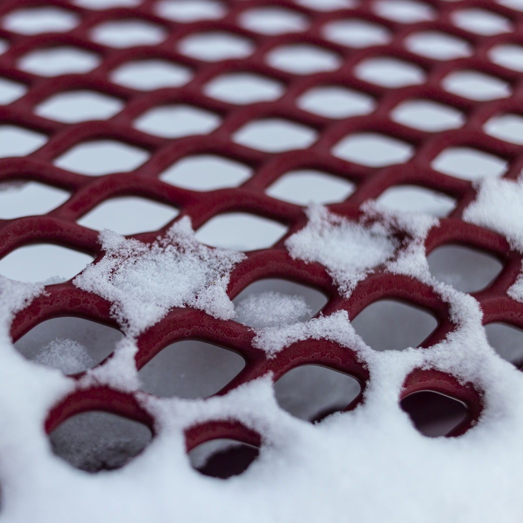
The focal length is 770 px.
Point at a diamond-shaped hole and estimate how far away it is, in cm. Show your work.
Location: (69, 343)
Edges: (15, 345), (122, 336)
Apparent span = sqrt((122 - 15)**2 + (345 - 336)**2) = 107 px
Physical span ~ 2.9 cm
Depth = focal length * physical span / apparent span = 770 * 2.9 / 107 = 20.9 cm
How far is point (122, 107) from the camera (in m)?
0.27
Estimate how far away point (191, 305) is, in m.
0.20
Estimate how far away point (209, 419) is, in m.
0.19
